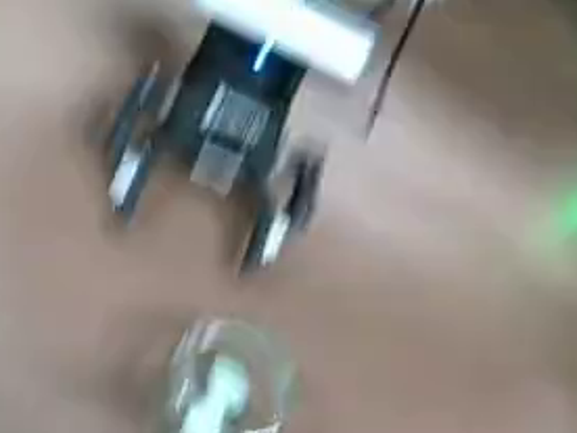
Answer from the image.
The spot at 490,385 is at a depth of 68.7 cm.
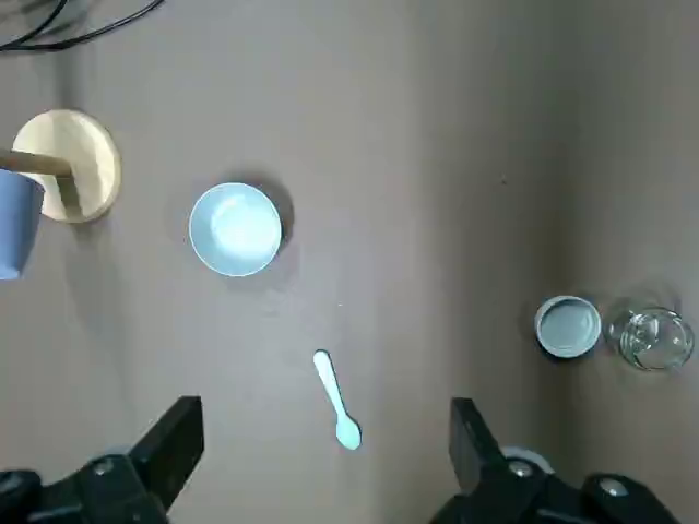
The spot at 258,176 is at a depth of 57.7 cm.
